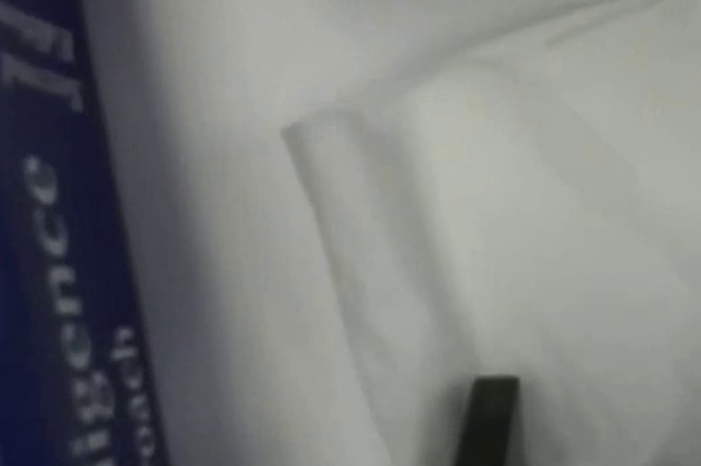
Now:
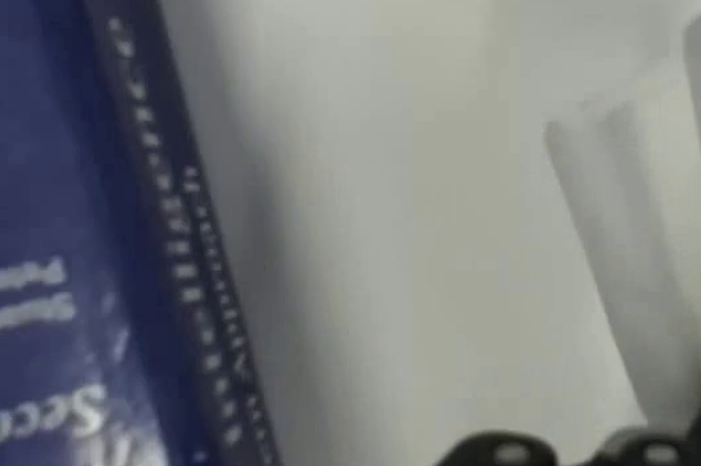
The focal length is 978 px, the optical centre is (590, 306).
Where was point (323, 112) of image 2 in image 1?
[293, 261]
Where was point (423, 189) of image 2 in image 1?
[408, 356]
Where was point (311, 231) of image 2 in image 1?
[271, 401]
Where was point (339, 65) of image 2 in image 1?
[315, 207]
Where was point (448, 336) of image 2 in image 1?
out of view
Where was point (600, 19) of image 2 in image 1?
[627, 161]
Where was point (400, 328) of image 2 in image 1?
out of view
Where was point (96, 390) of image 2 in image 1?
out of view
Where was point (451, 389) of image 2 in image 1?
out of view
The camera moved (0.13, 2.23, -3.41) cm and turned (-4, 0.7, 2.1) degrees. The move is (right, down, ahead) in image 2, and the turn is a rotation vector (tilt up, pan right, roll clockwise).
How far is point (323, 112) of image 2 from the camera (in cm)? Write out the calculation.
In image 1: (293, 261)
Lens distortion: small
Without the rotation = (293, 261) rotated by (4, -0.7, -2.1) degrees = (276, 203)
Parallax in y = 203 - 112 = 91 px
Pixels from centre = 203 - 306 = -103 px
Depth = (focal length * move down - pixels from centre * move ahead) / parallax = (978 * 2.23 - (-103) * (-3.41)) / 91 = (2180.94 - 351.23) / 91 = 1829.71 / 91 = 20.1 cm
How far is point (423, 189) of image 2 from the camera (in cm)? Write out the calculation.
In image 1: (408, 356)
Lens distortion: small
Without the rotation = (408, 356) rotated by (4, -0.7, -2.1) degrees = (397, 295)
Parallax in y = 295 - 189 = 106 px
Pixels from centre = 295 - 306 = -11 px
Depth = (focal length * move down - pixels from centre * move ahead) / parallax = (978 * 2.23 - (-11) * (-3.41)) / 106 = (2180.94 - 37.51) / 106 = 2143.43 / 106 = 20.2 cm
